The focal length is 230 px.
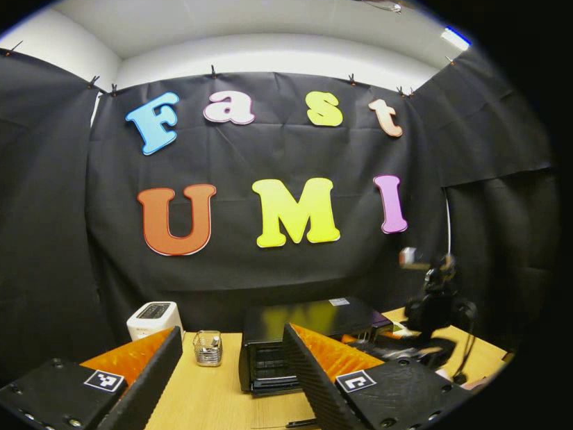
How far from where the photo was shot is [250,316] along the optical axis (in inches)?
17.83

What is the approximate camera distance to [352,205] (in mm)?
878

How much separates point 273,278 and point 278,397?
46.7 centimetres

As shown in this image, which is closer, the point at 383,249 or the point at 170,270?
the point at 170,270

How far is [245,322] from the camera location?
1.371 feet

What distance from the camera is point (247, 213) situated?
2.526 feet

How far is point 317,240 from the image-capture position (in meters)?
0.81

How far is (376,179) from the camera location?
911mm

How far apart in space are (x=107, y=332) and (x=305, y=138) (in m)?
1.21

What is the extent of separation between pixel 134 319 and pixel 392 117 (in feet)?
4.89

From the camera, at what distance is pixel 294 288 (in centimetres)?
75.6

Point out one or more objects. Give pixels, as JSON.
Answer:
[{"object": "table", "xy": [212, 416]}]

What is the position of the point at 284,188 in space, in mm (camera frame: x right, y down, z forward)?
(-6, -111, 820)

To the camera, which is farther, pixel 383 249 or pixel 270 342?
pixel 383 249

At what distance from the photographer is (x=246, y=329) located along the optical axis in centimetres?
38.2

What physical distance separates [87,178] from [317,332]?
0.98 m

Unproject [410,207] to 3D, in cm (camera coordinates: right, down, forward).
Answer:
(60.5, -5.3, 94.9)

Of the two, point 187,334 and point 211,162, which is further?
point 211,162
